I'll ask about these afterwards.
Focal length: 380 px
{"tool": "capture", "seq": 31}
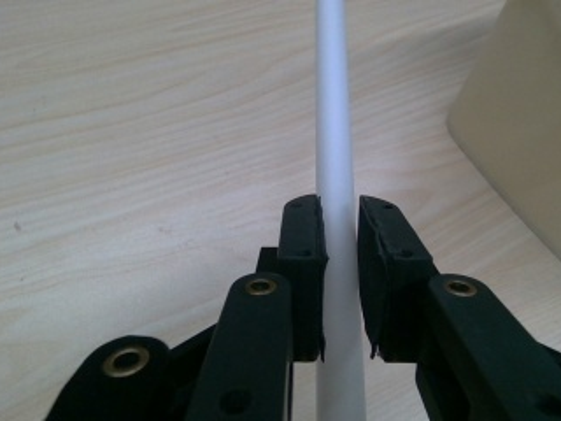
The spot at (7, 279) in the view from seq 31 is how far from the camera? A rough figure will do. approx. 18 centimeters
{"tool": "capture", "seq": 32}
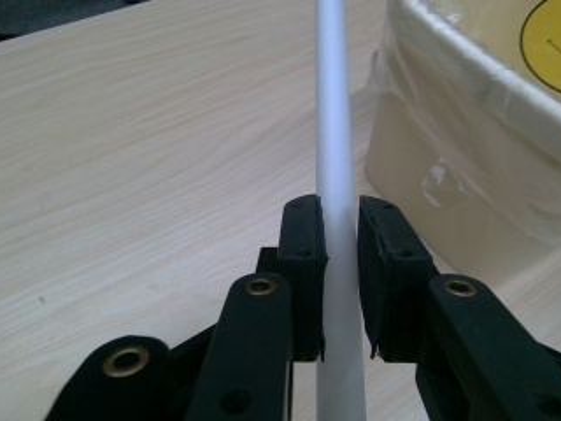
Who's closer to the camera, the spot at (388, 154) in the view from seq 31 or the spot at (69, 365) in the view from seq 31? the spot at (69, 365) in the view from seq 31
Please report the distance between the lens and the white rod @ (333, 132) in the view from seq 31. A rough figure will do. approx. 13 centimeters
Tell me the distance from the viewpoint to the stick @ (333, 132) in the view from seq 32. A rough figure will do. approx. 13 centimeters
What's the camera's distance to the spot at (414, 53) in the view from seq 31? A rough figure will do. approx. 27 centimeters
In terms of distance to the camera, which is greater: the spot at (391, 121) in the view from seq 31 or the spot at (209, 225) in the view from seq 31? the spot at (391, 121) in the view from seq 31
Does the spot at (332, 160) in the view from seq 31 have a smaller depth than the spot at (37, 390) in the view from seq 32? yes
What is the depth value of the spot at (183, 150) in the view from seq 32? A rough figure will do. approx. 32 centimeters
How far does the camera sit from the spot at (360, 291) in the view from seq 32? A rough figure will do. approx. 10 centimeters
